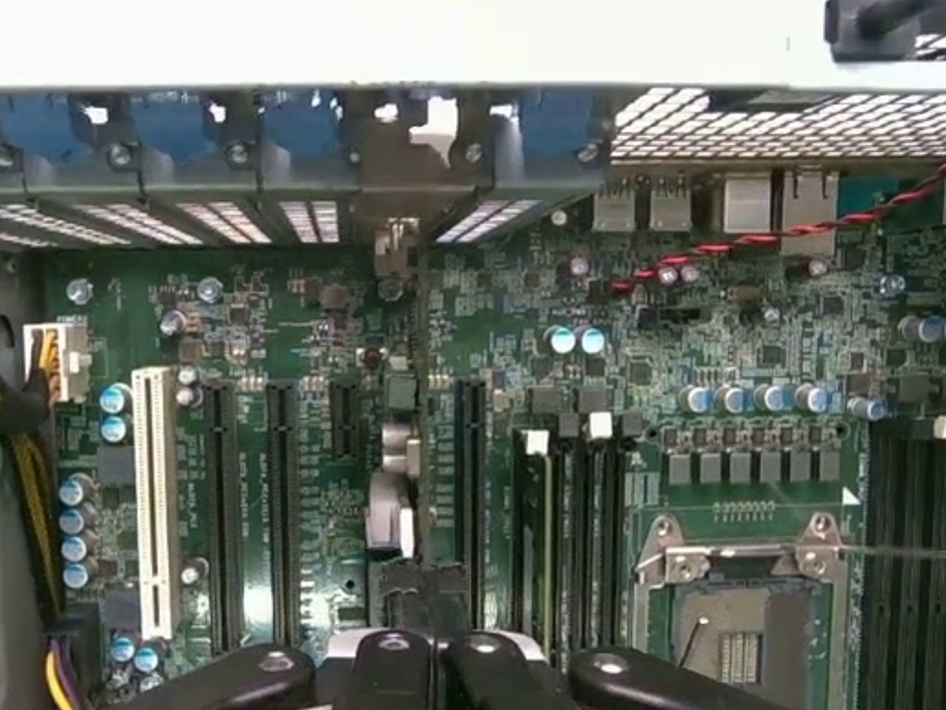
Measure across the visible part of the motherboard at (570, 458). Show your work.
Physical span ≈ 27.4 cm
Endpoints: (59, 447), (869, 466)
Span in the image = sqrt((869 - 59)^2 + (466 - 447)^2) = 810 px
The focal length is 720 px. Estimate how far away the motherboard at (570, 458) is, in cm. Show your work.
Distance from the camera = focal length * physical span / span in the image = 720 * 27.4 / 810 = 24.4 cm
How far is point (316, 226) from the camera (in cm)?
18.3
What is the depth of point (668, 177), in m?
0.215
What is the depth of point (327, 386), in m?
0.237
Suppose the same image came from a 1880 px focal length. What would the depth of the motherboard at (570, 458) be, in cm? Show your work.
Distance from the camera = focal length * physical span / span in the image = 1880 * 27.4 / 810 = 63.6 cm
